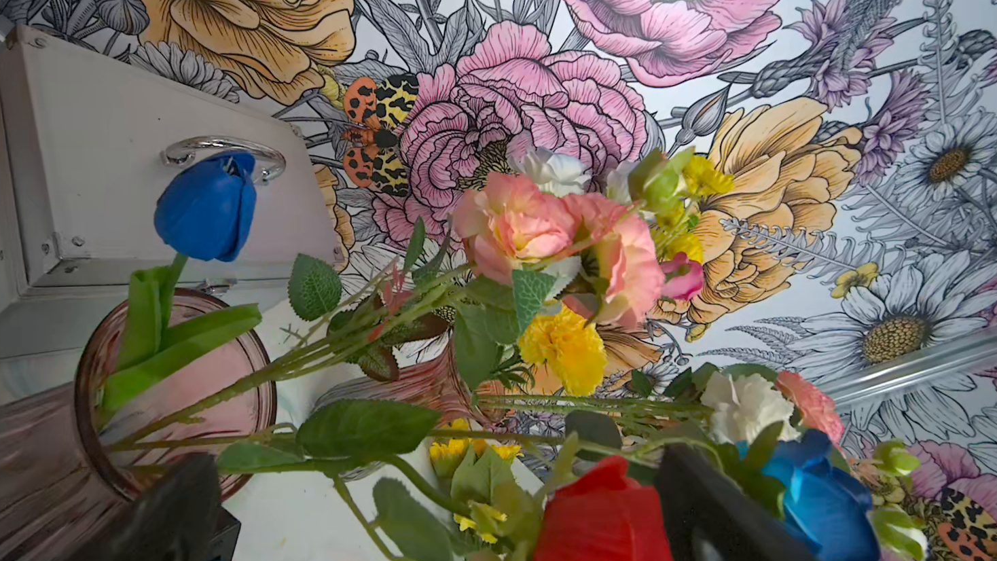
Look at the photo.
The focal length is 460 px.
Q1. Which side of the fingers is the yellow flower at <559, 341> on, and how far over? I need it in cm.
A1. 8 centimetres to the right

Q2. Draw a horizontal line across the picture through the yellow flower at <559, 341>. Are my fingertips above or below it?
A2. below

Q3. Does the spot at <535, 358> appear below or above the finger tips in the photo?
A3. above

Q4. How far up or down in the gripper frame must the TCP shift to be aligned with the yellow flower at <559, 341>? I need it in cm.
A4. 13 centimetres down

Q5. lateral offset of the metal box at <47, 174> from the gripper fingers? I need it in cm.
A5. 22 centimetres to the left

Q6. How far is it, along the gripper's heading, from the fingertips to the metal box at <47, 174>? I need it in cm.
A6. ~18 centimetres

